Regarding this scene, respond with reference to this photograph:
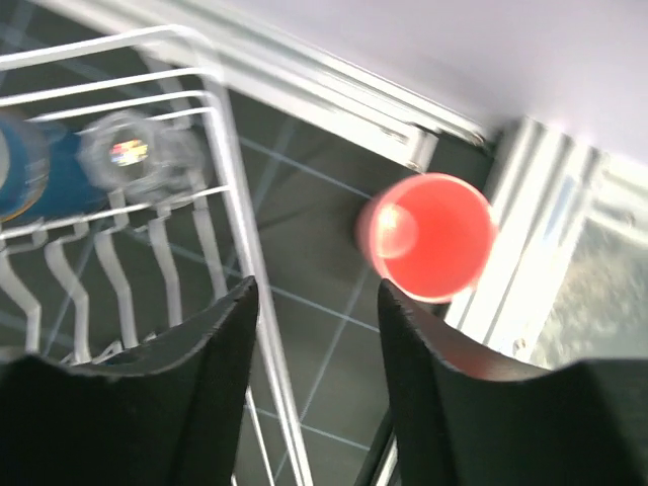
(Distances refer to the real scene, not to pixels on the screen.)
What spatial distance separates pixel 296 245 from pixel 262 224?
1.31 inches

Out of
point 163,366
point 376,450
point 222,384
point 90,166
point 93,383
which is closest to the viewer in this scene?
point 93,383

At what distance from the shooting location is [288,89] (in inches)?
13.14

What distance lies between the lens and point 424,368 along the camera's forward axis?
0.262 feet

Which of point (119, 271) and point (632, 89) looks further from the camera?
point (119, 271)

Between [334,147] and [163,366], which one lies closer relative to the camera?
[163,366]

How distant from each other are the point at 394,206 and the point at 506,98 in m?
0.13

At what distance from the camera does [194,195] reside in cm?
31.5

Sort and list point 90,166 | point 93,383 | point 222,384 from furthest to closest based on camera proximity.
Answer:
point 90,166, point 222,384, point 93,383

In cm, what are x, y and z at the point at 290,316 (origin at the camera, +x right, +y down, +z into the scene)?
(-3.0, 6.3, 34.0)

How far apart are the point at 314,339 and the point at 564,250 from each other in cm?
24.3

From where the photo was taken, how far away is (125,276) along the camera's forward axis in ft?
1.06

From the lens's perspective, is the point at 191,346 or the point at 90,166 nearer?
the point at 191,346

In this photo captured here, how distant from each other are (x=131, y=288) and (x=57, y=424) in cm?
31.3

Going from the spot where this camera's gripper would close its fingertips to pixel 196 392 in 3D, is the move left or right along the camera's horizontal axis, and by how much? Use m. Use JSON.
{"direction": "left", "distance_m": 0.022}

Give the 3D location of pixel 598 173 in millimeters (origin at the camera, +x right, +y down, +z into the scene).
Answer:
(253, -64, 362)

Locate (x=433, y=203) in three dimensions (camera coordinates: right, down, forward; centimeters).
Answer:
(7.8, -2.9, 28.7)

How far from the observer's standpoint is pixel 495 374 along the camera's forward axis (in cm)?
6.7

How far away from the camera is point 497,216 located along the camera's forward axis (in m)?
0.35

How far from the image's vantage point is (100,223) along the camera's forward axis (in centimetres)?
31.9

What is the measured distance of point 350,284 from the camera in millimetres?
345

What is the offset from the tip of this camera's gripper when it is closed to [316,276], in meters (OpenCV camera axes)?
(-0.005, 0.011, 0.192)

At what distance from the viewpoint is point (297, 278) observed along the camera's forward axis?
339 millimetres

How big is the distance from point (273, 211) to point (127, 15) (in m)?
0.20

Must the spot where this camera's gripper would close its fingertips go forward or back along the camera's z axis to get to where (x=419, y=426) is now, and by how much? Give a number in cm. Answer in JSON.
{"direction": "back", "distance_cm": 6.6}

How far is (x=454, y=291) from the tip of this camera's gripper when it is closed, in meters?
0.13

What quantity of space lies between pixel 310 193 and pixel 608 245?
0.28 m
